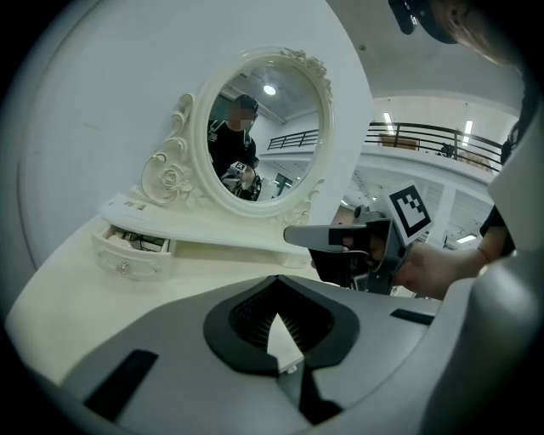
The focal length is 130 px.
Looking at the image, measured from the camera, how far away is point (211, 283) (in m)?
0.280

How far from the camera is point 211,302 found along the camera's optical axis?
0.063 meters

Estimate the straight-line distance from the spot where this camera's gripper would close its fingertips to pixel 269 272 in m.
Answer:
0.357

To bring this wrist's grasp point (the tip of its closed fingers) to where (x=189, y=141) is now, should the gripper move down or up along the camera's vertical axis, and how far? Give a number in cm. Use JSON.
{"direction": "up", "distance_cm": 25.1}

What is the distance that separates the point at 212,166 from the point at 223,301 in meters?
0.365

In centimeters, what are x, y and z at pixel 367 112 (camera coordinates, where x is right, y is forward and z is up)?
(69.0, 65.4, 75.1)

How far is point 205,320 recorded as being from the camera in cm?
4.7

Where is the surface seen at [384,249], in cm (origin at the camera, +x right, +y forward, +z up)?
(11.7, 10.7, -3.5)

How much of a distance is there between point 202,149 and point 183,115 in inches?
4.43

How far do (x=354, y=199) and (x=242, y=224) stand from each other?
470.0 centimetres

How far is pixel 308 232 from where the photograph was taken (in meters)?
0.153

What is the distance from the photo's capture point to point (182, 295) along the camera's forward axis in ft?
0.683

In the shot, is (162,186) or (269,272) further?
(269,272)

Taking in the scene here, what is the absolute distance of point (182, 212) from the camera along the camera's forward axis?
0.340 m

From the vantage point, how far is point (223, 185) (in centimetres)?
38.0

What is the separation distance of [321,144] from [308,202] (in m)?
0.284

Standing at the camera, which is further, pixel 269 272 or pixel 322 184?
pixel 322 184

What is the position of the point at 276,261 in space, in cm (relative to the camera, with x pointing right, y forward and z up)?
(1.7, 52.1, -19.2)

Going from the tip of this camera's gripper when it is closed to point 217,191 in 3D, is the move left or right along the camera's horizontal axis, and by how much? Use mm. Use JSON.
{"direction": "left", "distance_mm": 176}

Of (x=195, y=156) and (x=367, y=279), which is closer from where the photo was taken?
(x=367, y=279)

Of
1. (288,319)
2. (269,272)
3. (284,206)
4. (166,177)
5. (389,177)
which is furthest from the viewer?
(389,177)

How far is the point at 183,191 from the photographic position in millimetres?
325

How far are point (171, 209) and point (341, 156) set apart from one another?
2.626ft

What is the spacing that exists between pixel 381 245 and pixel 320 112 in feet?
2.049

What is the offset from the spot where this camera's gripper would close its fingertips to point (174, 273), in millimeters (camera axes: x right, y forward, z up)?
(-238, 134, -85)

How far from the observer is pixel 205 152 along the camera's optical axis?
1.020 feet

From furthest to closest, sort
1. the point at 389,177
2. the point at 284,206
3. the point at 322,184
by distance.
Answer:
the point at 389,177
the point at 322,184
the point at 284,206
